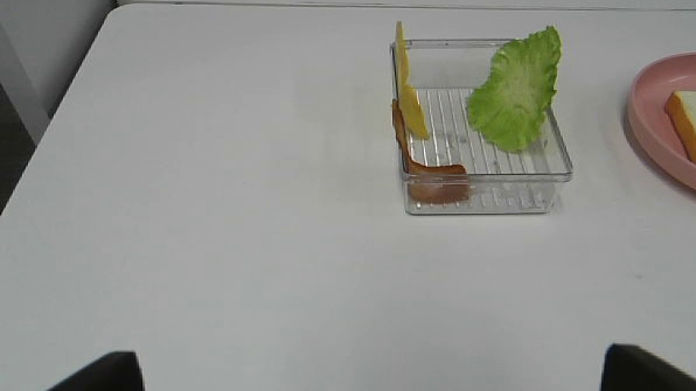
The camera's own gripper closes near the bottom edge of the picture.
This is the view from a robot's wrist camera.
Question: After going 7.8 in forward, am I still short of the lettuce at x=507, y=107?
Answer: Yes

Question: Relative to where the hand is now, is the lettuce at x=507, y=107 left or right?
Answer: Right

